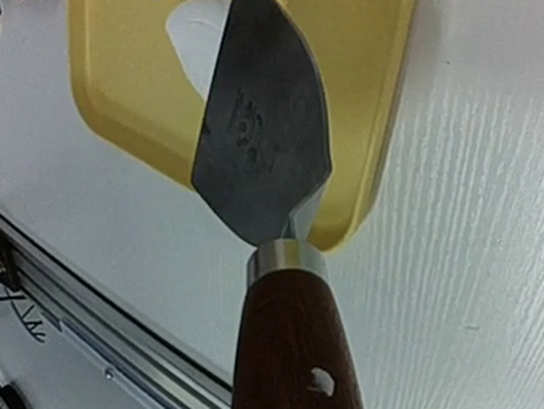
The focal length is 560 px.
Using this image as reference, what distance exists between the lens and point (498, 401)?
231mm

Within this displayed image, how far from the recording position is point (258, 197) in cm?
17.5

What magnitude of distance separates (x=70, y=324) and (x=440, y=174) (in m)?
0.432

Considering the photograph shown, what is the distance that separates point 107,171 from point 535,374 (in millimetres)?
299

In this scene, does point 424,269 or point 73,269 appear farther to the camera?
point 73,269

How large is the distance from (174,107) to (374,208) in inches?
5.07

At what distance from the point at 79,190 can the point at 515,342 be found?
337 millimetres

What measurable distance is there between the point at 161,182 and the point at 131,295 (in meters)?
0.134

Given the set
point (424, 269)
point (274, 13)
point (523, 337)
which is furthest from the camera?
point (424, 269)

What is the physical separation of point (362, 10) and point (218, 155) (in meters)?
0.080

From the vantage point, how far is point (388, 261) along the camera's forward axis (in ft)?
0.802

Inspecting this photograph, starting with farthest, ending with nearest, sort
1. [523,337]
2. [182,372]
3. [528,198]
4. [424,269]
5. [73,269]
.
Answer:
[73,269]
[182,372]
[424,269]
[523,337]
[528,198]

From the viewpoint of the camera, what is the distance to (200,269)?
349 millimetres

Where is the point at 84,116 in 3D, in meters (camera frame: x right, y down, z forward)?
(-0.124, -0.059, 0.351)

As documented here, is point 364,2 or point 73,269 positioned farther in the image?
point 73,269

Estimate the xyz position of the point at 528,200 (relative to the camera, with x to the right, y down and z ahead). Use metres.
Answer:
(0.094, -0.003, 0.189)

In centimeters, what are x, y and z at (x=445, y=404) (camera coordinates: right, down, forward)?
(8.6, 9.9, 25.3)

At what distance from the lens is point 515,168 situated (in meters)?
0.188

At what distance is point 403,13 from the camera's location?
0.188 metres

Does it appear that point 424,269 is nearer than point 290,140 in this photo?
No

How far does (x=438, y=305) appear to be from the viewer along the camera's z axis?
0.234m

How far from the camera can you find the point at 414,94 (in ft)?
0.675

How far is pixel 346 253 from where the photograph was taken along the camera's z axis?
0.260 m
